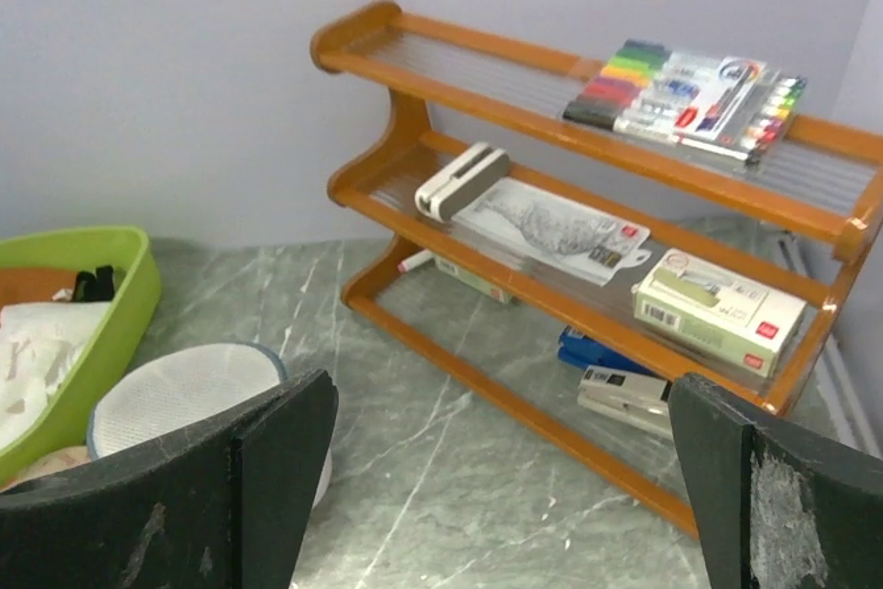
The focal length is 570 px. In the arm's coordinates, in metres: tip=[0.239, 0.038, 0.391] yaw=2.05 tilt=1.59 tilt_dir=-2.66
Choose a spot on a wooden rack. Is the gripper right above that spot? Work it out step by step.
Wooden rack: pixel (821, 190)
Spot straight below the gripper: below the picture
Offset right in the picture ≈ 0.173 m
Offset up in the picture ≈ 0.195 m
Picture right, in the arm's axes = (cos(yaw), sin(yaw)) = (cos(2.05), sin(2.05)) = (-0.461, 0.887)
Picture up, in the arm's axes = (-sin(yaw), cos(yaw)) = (-0.887, -0.461)
Move = offset right × picture right + offset up × picture up = 0.173 × (-0.461, 0.887) + 0.195 × (-0.887, -0.461) = (-0.253, 0.064) m
Goal = tip + move = (0.239, 0.038) + (-0.253, 0.064) = (-0.014, 0.102) m
Length of the move = √((-0.253)² + 0.064²) = 0.261 m
Lined up (within 0.02 m)? 0.261 ≥ 0.02, so no
